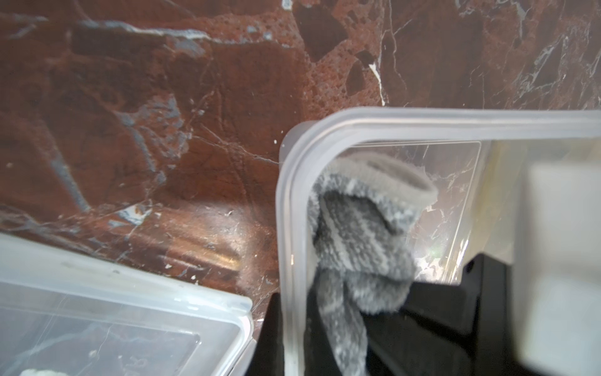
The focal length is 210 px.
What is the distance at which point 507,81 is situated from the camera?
0.190 metres

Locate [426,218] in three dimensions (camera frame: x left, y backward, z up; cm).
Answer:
(-12.4, -20.4, -2.9)

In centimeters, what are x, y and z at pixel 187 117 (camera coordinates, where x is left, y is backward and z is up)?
(5.2, -9.9, 3.0)

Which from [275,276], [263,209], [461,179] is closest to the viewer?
[263,209]

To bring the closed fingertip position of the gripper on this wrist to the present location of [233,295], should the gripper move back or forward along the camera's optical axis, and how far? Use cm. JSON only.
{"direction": "forward", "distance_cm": 4.4}

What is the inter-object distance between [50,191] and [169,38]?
0.077 m

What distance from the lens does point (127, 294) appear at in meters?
0.111

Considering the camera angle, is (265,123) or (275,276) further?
(275,276)

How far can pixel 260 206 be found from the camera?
12.8 centimetres

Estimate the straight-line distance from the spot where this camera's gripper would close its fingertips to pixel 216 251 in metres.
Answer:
0.060

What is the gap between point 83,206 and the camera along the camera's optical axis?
0.093 meters

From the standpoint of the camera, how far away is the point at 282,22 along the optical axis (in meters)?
0.103

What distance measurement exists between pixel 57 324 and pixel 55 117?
0.306ft

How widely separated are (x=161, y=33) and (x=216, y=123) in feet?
0.125

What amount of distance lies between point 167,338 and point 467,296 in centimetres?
16.4

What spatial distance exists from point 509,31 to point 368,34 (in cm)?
14.4

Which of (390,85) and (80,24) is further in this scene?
(390,85)

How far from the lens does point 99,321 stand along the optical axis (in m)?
0.109

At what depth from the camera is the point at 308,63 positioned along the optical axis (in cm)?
11.3

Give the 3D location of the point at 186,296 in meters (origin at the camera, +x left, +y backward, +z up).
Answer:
(0.067, -0.124, -0.061)

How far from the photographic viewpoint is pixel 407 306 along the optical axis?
9.3 cm

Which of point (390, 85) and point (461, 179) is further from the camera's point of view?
point (461, 179)

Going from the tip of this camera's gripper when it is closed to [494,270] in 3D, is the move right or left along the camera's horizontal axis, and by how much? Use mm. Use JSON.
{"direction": "right", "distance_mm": 90}

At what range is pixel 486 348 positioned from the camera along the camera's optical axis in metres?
0.078

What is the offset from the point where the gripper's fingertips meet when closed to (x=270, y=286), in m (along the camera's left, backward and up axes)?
(0.020, -0.055, -0.016)

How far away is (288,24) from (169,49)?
5.6 centimetres

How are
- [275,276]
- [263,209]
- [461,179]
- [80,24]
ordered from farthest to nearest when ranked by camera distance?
[461,179] > [275,276] > [263,209] > [80,24]
